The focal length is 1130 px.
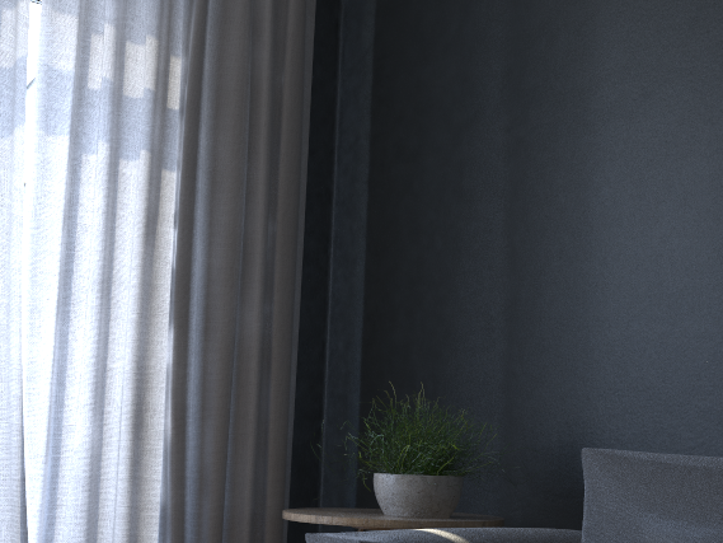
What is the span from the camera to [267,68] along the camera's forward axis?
3.63m

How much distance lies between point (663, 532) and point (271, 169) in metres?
1.81

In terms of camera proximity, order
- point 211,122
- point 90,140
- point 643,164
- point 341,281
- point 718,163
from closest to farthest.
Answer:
1. point 718,163
2. point 643,164
3. point 90,140
4. point 211,122
5. point 341,281

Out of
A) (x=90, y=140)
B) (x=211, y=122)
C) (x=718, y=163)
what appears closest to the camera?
(x=718, y=163)

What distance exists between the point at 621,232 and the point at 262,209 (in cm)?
115

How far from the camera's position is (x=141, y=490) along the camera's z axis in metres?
3.22

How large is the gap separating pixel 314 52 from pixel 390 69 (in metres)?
0.33

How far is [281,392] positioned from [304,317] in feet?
1.39

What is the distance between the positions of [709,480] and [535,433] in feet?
2.81

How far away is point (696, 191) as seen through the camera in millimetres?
2834

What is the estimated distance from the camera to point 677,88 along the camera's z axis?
2926mm

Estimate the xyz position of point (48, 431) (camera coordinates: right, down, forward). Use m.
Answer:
(-0.85, 0.44, 3.09)

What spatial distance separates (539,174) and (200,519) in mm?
1435

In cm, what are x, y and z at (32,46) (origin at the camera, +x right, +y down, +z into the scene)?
(-103, -70, 362)

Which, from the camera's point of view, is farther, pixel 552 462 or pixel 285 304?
pixel 285 304

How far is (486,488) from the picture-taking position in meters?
3.26

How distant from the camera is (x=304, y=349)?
389cm

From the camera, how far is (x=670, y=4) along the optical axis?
9.79ft

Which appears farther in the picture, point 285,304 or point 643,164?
point 285,304

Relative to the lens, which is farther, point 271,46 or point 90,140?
point 271,46

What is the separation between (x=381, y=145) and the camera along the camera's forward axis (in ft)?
12.7

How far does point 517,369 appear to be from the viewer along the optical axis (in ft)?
10.6

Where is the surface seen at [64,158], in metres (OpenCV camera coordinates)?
(-0.83, -0.32, 3.21)
